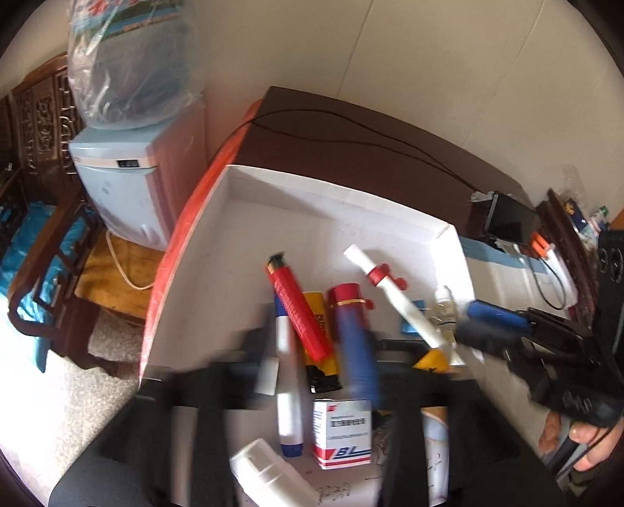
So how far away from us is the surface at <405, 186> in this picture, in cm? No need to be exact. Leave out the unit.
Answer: 33
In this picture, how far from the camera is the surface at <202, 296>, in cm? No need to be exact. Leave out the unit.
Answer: 17
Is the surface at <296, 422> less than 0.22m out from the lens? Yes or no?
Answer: yes
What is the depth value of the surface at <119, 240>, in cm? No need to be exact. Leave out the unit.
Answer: 54
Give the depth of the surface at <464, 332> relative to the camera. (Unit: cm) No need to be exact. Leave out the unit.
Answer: 12
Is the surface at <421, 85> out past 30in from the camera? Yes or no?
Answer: no
